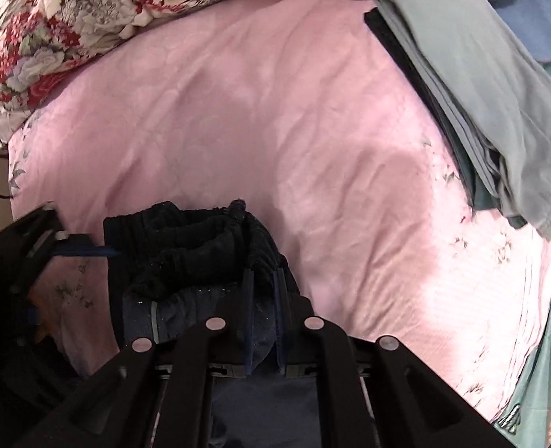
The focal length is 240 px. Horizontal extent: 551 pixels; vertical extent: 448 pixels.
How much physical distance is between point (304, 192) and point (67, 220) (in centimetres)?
27.0

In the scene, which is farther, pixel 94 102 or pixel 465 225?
pixel 465 225

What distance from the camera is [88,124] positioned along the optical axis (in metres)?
0.202

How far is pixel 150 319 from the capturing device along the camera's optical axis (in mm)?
143

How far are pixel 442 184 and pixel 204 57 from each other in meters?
0.313

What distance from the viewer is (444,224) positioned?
249 millimetres

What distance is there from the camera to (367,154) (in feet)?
0.773

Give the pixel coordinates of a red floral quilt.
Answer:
(111, 9)

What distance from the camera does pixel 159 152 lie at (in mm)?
216

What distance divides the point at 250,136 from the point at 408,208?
7.43 inches

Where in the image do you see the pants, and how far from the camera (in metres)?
[190, 258], 0.166 metres

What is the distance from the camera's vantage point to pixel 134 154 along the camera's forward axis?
21.3 cm

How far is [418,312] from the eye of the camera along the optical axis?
260mm

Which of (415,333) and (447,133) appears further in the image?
(415,333)

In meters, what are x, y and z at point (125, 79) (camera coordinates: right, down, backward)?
(-0.171, -0.165, -0.203)

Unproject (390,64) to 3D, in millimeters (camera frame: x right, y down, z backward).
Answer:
(142, -191, -223)

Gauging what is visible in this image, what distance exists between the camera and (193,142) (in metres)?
0.220

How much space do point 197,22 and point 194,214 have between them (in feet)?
0.766
